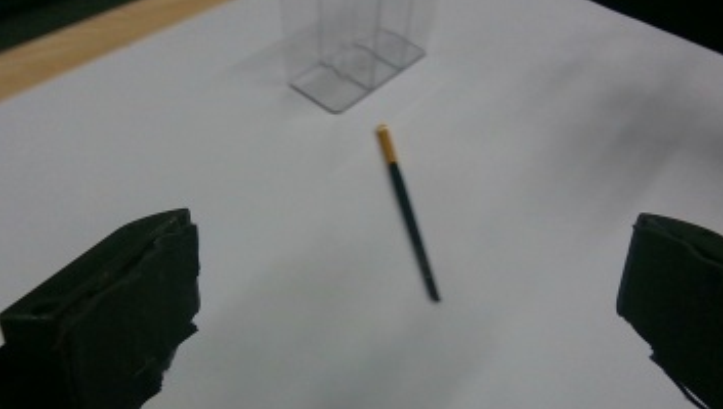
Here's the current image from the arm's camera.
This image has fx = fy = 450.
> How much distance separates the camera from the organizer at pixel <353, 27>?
Roughly 31.3 cm
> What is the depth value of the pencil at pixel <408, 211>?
Roughly 30.3 cm
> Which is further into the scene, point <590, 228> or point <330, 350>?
Point <590, 228>
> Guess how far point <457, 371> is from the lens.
Roughly 23.9 cm
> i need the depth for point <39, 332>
Roughly 5.3 cm
